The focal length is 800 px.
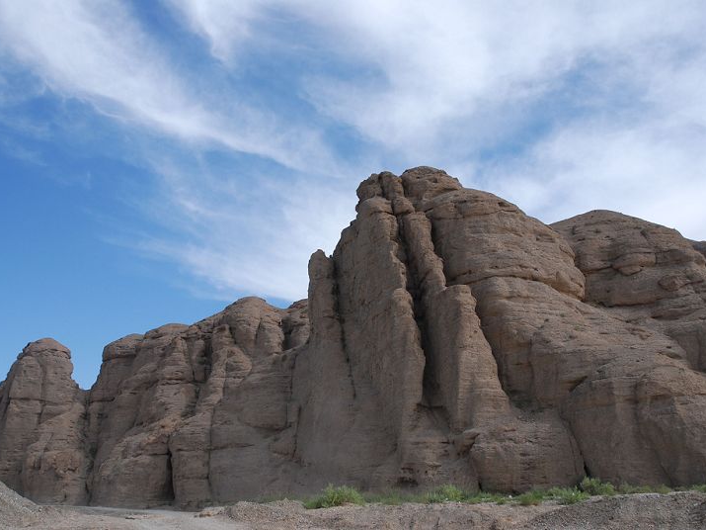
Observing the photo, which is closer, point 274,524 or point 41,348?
point 274,524

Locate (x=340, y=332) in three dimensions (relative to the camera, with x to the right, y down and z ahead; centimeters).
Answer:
(-52, 276, 3250)

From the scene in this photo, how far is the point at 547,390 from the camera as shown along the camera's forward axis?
2505 cm

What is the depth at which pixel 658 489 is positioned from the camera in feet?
65.4

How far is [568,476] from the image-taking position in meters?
22.8

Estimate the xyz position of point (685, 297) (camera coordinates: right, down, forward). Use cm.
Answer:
(1256, 121, 3007)

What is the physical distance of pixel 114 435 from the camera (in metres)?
42.6

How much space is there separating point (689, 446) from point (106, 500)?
26.0 meters

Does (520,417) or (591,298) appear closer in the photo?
(520,417)

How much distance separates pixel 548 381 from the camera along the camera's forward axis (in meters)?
25.1

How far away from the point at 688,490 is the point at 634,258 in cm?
1438

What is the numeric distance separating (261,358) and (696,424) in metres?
22.3

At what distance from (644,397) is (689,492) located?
5.55 m

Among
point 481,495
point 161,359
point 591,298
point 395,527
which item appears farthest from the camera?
point 161,359

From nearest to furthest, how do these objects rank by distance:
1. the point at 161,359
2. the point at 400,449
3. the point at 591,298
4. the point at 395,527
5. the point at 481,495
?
the point at 395,527 → the point at 481,495 → the point at 400,449 → the point at 591,298 → the point at 161,359

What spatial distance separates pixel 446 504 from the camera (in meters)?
20.3

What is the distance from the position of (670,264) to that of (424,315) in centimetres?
1052

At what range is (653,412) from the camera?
2208 centimetres

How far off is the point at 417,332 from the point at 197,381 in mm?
17615

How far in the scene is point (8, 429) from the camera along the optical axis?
4516 cm

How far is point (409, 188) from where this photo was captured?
34.0 metres

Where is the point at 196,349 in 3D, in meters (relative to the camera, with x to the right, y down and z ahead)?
(-8.28, 4.45, 42.08)

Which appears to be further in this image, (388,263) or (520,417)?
(388,263)
